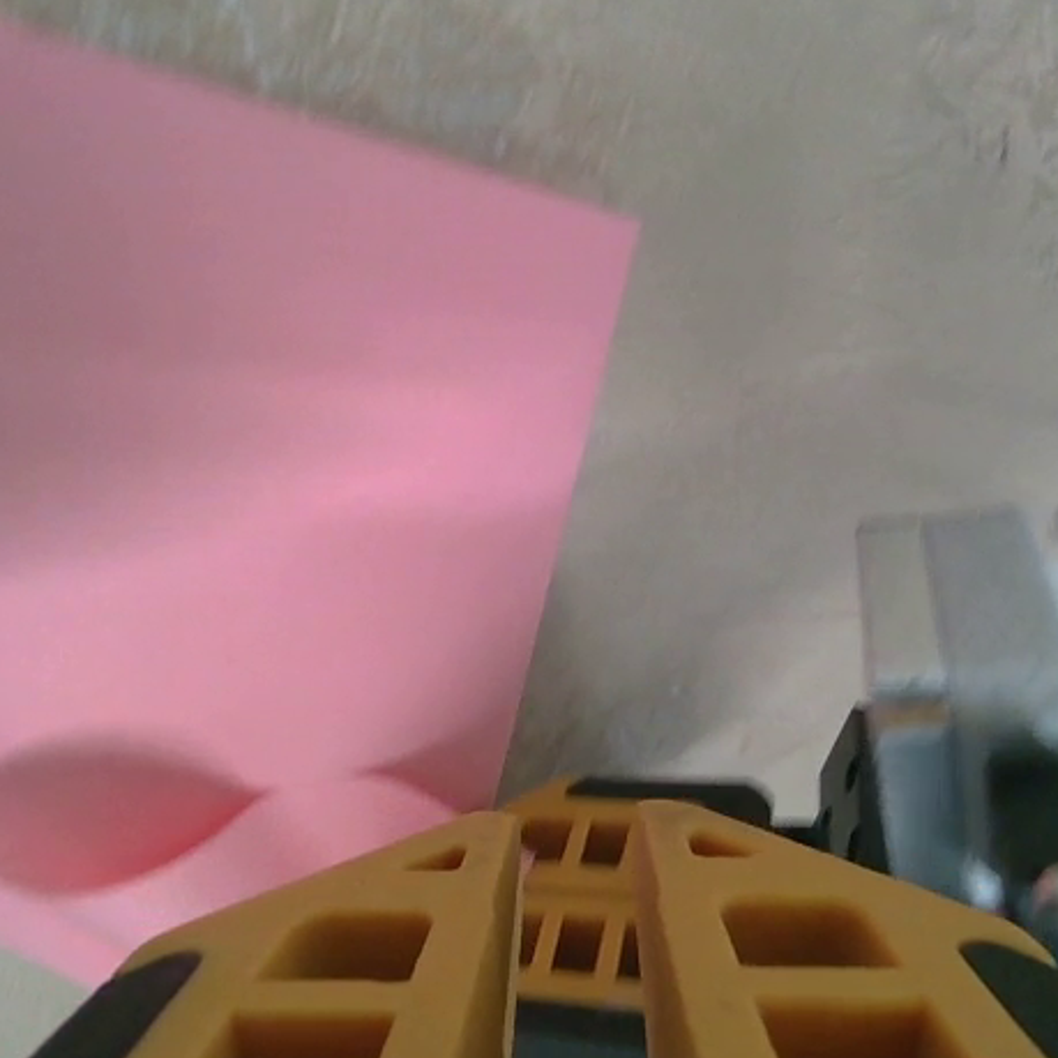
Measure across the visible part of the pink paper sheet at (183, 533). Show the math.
Actual size ~ 12.3 cm
Opposite edges: (72, 972), (291, 113)
Size in pixels = sqrt((291 - 72)**2 + (972 - 113)**2) = 886 px
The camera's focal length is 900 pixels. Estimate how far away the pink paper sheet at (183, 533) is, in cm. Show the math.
Distance = focal length * actual size / size in pixels = 900 * 12.3 / 886 = 12.5 cm
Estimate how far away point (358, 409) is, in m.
0.133
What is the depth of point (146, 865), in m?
0.132
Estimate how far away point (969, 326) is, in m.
0.271
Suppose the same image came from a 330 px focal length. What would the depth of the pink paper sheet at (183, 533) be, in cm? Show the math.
Distance = focal length * actual size / size in pixels = 330 * 12.3 / 886 = 4.6 cm
